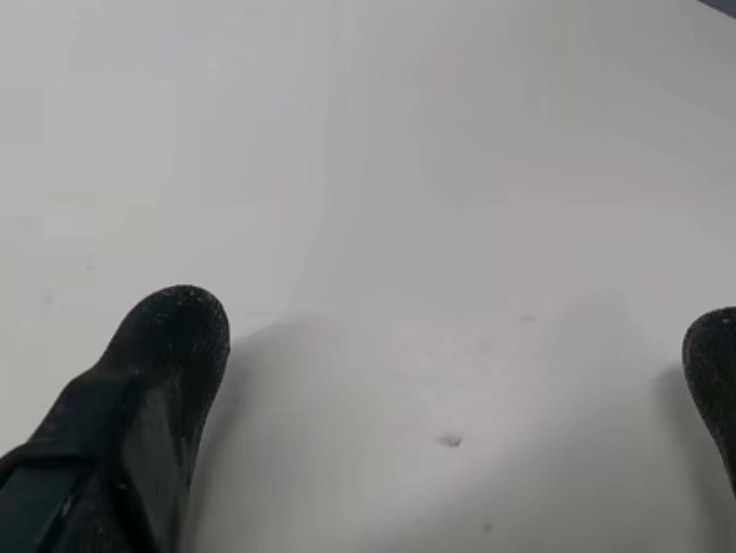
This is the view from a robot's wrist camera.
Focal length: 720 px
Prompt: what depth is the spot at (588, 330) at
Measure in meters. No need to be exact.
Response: Approximately 0.12m.

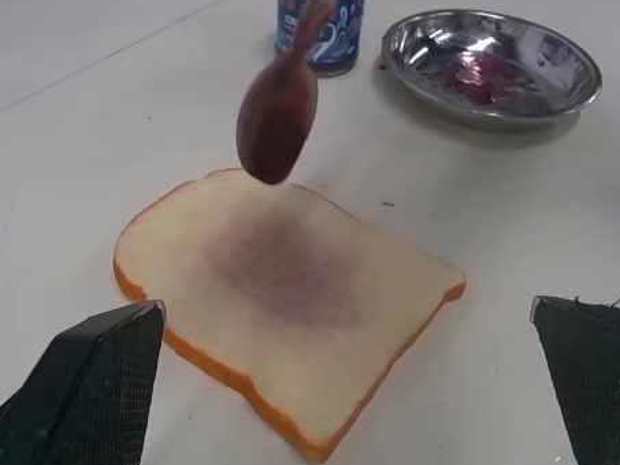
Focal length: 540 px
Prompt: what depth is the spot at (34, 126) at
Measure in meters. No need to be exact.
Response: Approximately 0.31m.

